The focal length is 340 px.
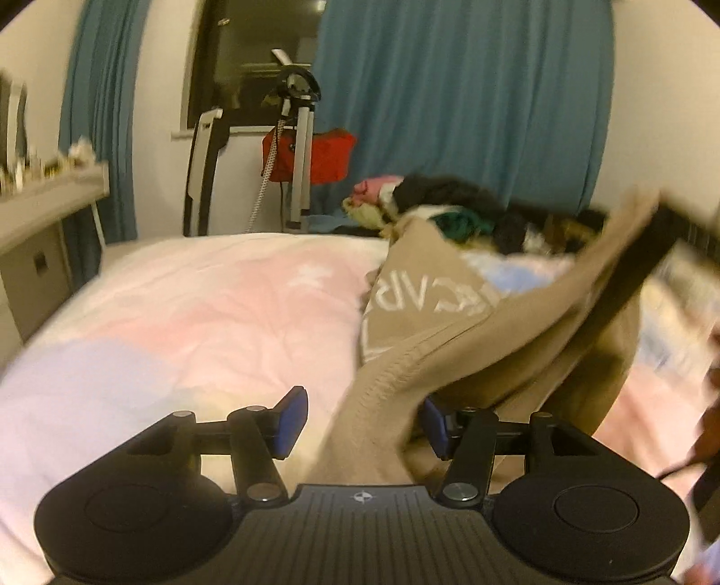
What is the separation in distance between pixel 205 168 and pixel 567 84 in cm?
193.9

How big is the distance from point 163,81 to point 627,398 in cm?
212.5

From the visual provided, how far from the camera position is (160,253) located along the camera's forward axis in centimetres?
49.8

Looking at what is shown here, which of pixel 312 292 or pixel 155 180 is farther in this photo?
pixel 155 180

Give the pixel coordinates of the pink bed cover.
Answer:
(203, 305)

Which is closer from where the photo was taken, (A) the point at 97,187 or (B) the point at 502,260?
(B) the point at 502,260

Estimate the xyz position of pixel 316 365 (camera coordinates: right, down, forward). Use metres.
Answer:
(-0.050, 0.056, 0.344)

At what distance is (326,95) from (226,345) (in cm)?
146.0

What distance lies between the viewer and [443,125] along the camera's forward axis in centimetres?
148.1

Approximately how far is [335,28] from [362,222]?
993 mm

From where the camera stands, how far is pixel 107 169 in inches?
47.35

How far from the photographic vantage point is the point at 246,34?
4.108ft

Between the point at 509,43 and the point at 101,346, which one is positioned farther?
the point at 509,43

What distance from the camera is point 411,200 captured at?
127.6 cm

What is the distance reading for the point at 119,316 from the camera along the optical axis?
0.343m

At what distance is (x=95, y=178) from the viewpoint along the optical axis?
1104 mm

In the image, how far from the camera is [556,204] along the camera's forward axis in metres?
1.722

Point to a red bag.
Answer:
(315, 155)

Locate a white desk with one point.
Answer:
[41,211]

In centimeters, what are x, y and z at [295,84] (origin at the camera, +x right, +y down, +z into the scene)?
(-22.3, -74.4, 90.3)

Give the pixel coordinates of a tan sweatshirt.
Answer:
(455,323)
